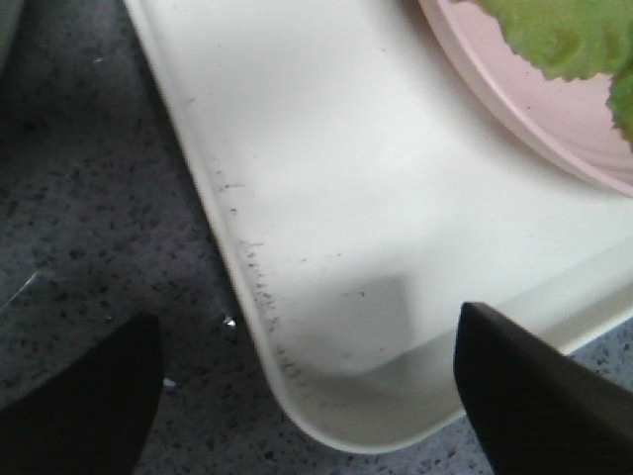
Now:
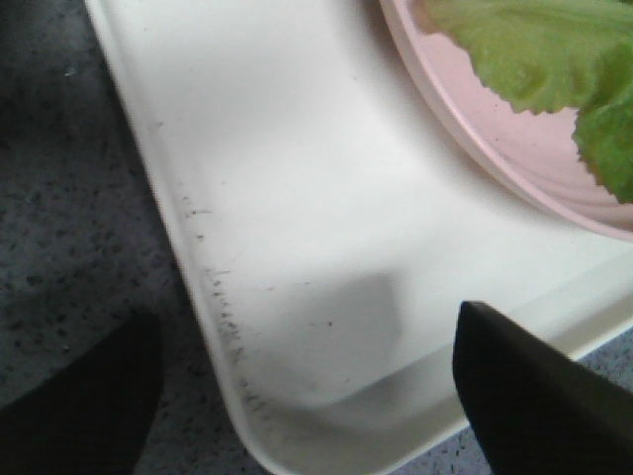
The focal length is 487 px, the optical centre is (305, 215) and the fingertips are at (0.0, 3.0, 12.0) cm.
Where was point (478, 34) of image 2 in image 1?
[507, 1]
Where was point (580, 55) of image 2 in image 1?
[614, 19]
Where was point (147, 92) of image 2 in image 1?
[179, 68]
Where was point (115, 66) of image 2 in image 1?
[147, 43]
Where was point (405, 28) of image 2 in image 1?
out of view
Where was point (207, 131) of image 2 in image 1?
[238, 106]
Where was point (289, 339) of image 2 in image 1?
[323, 309]
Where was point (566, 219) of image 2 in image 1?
[603, 184]
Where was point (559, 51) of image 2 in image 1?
[592, 15]
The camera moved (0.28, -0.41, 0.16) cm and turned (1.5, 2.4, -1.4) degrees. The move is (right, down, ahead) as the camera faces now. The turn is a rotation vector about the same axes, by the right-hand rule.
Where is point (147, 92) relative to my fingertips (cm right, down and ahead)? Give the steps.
Same point in image 1: (179, 68)
Lens distortion: small, but the point shifts too little to triangulate reliably
Depth by eye ≈ 12.6 cm
Right of the camera = (x − centre x) × depth ÷ focal length = (147 − 305) × 12.6 ÷ 487 = -4.1 cm
Down from the camera = (y − centre y) × depth ÷ focal length = (92 − 215) × 12.6 ÷ 487 = -3.2 cm
From the fingertips = (right, down, depth) − fingertips = (-4.1, -3.2, 12.6) − (0.0, 3.0, 12.0) = (-4.1, -6.2, 0.6) cm
Between the fingers? no
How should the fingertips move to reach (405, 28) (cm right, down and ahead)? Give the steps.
Same point in image 1: out of view, so can't triangulate
Depth by eye ≈ 12.3 cm
Right of the camera = (x − centre x) × depth ÷ focal length = (405 − 305) × 12.3 ÷ 487 = 2.5 cm
Down from the camera = (y − centre y) × depth ÷ focal length = (28 − 215) × 12.3 ÷ 487 = -4.7 cm
From the fingertips = (right, down, depth) − fingertips = (2.5, -4.7, 12.3) − (0.0, 3.0, 12.0) = (2.5, -7.7, 0.3) cm
Between the fingers? no
